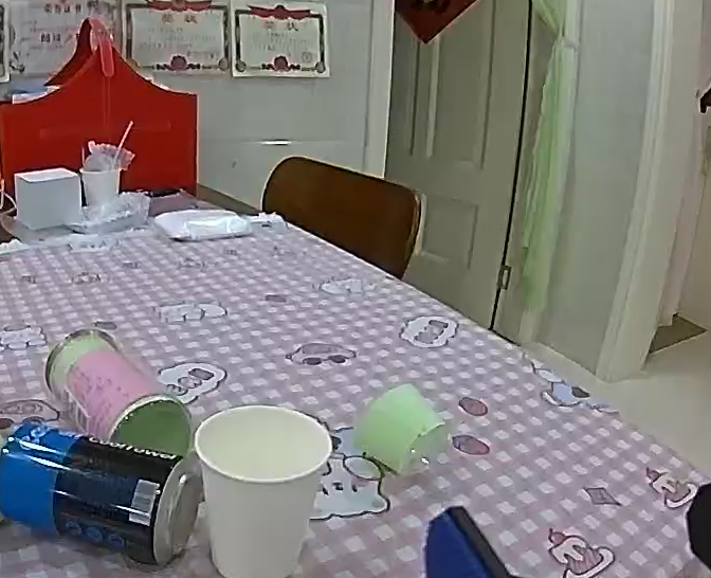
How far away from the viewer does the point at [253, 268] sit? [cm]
88.1 centimeters
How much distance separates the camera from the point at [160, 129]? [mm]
1278 millimeters
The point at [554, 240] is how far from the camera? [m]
2.519 meters
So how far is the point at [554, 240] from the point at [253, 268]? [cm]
189.6 centimeters
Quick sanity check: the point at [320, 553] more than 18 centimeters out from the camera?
Yes
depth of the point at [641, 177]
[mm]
2197 millimeters
